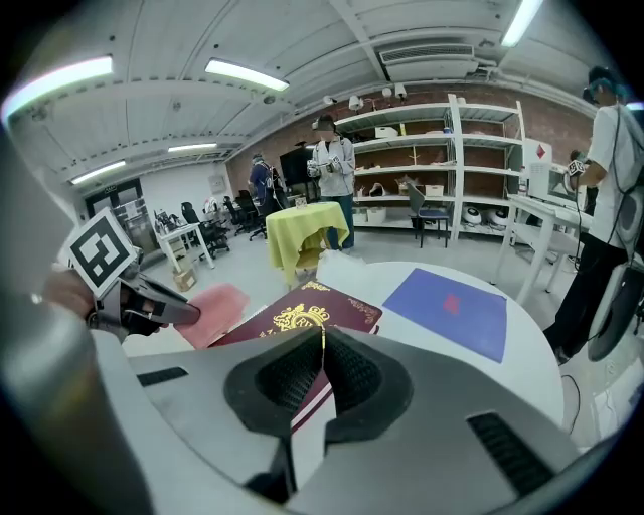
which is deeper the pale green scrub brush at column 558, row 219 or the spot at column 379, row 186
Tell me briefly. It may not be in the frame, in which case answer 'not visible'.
not visible
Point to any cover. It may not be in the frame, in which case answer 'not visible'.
column 293, row 316
